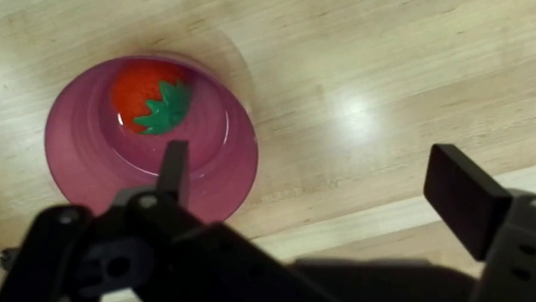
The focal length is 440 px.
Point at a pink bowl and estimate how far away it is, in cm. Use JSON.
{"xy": [103, 157], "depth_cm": 29.1}
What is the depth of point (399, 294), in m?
0.09
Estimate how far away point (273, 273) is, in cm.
8.2
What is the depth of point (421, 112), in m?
0.28
